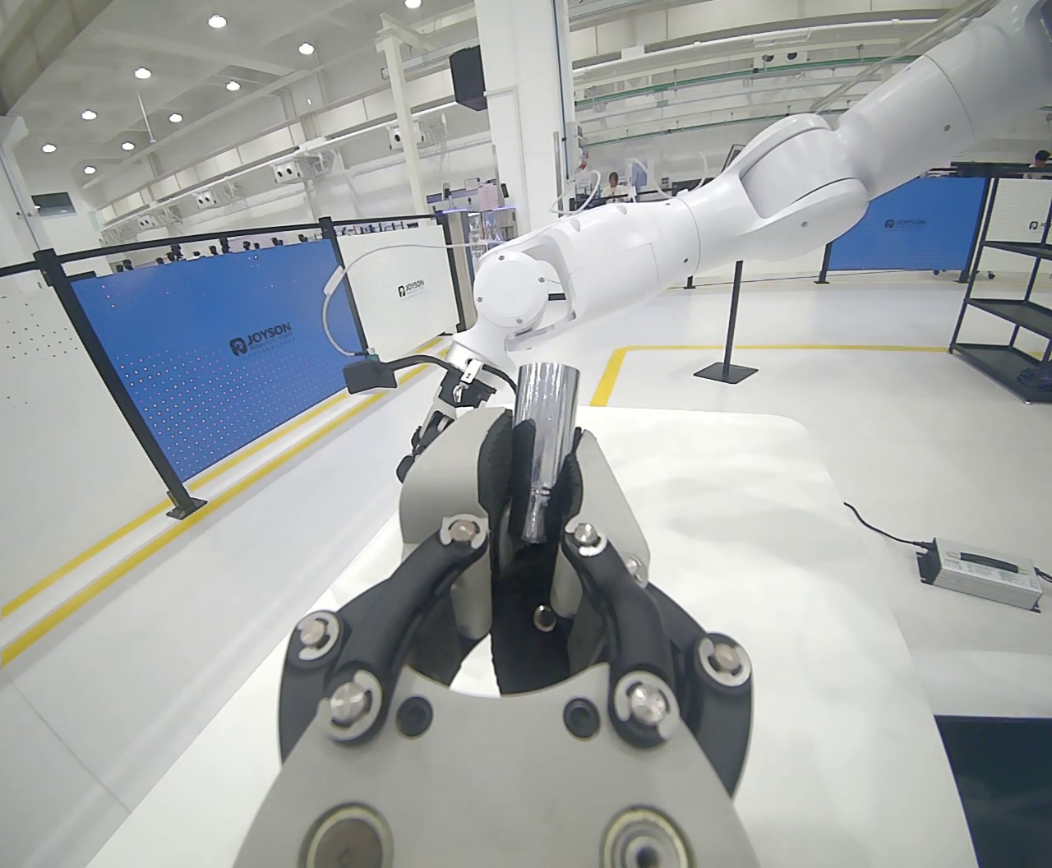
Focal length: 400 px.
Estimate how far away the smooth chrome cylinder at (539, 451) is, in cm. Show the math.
Real size ~ 1.6 cm
Endpoints: (513, 450), (567, 454)
Size in the image = sqrt((567 - 513)**2 + (454 - 450)**2) = 54 px
Distance from the camera = focal length * real size / size in the image = 400 * 1.6 / 54 = 11.9 cm
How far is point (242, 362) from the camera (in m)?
2.081
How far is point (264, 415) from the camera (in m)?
2.242
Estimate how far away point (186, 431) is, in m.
1.864
